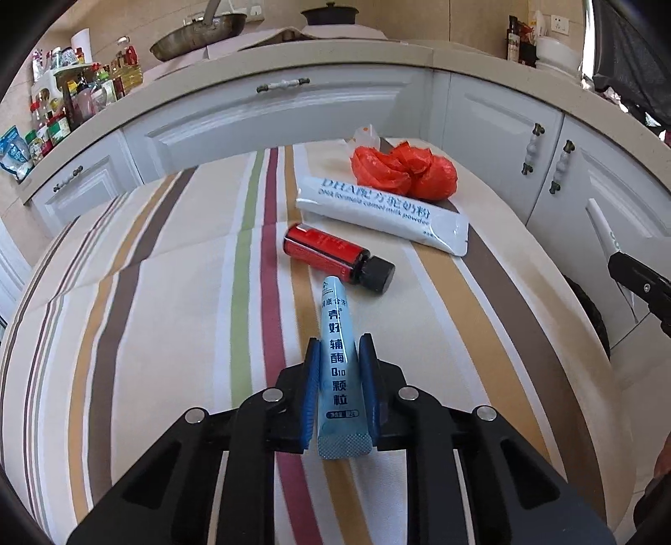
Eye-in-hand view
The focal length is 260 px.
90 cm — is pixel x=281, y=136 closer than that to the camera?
Yes
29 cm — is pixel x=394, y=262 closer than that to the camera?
Yes
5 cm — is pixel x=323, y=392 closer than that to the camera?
No
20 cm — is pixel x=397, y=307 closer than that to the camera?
Yes
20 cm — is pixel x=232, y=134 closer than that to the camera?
No
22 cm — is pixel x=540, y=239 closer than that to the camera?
No
